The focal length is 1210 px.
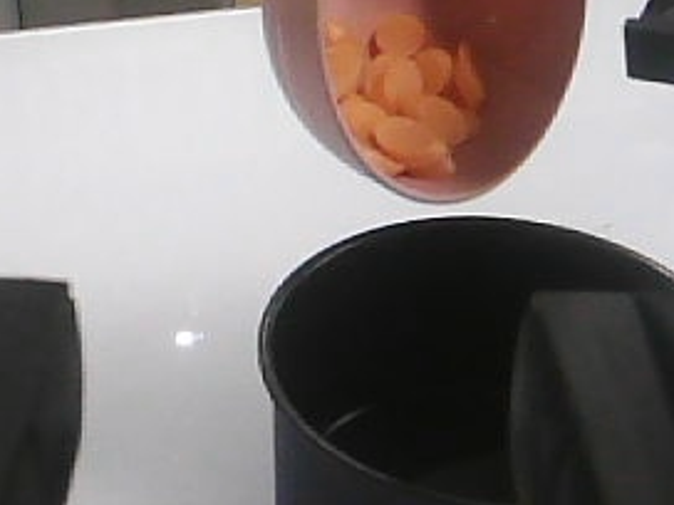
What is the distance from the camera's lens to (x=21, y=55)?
2.883 feet

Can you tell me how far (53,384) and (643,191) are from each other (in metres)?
0.658

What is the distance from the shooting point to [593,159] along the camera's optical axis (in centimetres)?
75.0

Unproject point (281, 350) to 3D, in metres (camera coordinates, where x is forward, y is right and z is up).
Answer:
(0.458, -0.021, -0.036)

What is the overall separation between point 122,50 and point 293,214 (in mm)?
269

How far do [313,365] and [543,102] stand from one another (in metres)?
0.148

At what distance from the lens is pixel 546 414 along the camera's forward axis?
0.323ft

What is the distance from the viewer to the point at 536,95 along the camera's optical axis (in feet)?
1.395

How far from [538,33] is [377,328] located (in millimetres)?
151

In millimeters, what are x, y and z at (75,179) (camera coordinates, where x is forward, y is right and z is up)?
(720, -156, 43)

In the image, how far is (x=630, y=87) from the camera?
83.6cm

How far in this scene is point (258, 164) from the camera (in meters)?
0.740

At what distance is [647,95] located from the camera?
0.825 metres

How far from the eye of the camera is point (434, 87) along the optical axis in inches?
17.04

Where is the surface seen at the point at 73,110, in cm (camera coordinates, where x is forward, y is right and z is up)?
(80.0, -17.6, 9.4)

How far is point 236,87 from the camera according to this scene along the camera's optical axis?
832 millimetres

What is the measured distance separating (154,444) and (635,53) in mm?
277

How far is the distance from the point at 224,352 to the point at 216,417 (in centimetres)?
4.6
